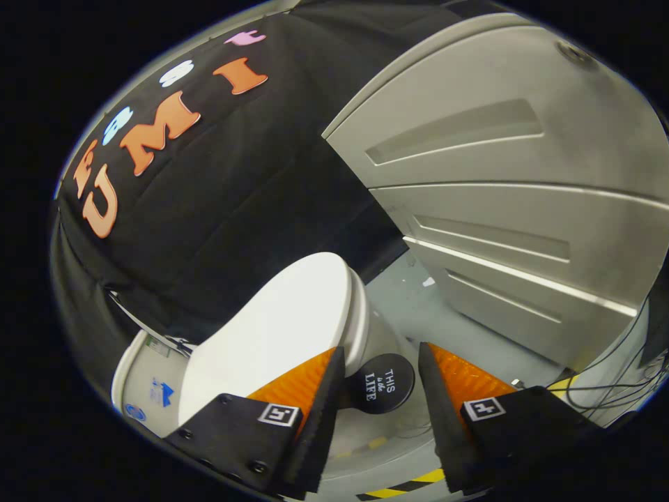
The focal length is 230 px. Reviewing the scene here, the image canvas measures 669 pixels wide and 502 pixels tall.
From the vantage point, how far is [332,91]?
2.502ft

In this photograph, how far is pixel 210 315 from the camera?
1.202 metres

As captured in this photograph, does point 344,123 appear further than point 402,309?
No

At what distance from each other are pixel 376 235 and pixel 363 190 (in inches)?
11.94

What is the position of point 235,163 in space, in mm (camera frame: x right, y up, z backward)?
(-434, 417, -839)

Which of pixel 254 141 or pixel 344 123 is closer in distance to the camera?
pixel 344 123

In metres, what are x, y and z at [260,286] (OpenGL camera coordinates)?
(-0.407, -0.212, -1.193)

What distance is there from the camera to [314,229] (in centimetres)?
110.7

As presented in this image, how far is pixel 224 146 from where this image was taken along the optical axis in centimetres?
78.3

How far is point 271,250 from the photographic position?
3.610ft

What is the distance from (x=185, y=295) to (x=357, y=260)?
3.398 feet

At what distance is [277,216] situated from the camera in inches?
40.15

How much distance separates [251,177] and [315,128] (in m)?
0.356

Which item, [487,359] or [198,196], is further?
[198,196]

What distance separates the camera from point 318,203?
3.421 ft

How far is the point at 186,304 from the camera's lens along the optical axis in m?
1.107

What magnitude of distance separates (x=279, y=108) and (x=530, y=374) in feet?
4.180

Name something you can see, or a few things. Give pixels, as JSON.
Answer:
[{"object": "blue arrow sticker", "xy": [162, 392]}, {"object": "toilet lid", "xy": [275, 328]}, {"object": "round black disc", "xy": [380, 383]}, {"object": "grey panelled door", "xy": [518, 187]}, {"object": "floor", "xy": [414, 300]}]
